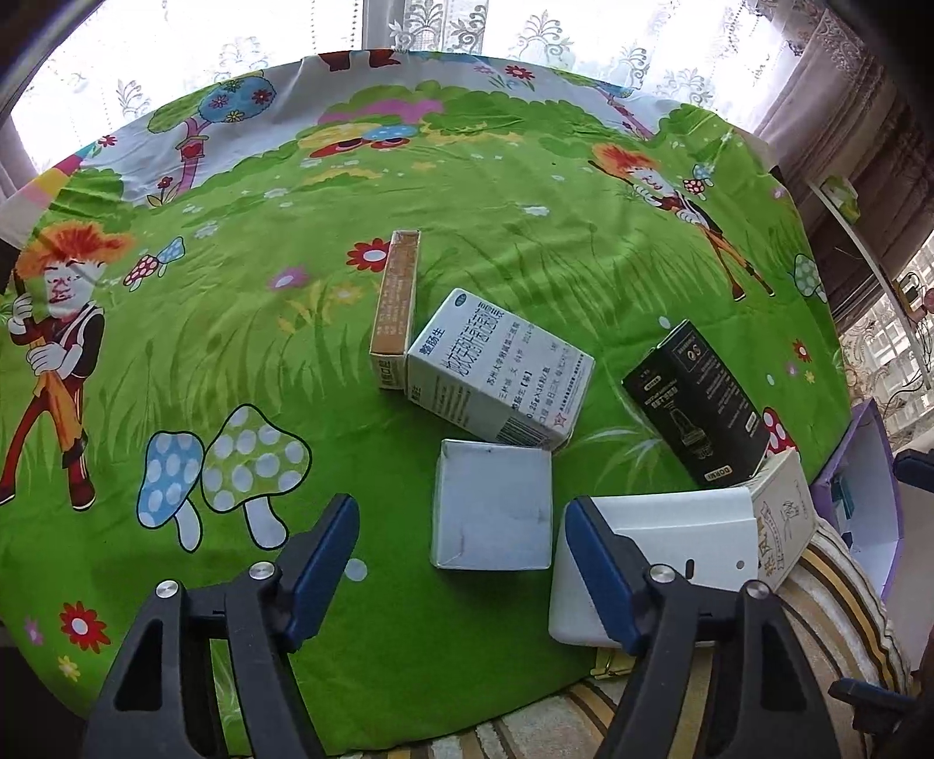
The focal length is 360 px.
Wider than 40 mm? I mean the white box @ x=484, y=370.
yes
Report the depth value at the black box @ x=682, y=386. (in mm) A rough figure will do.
150 mm
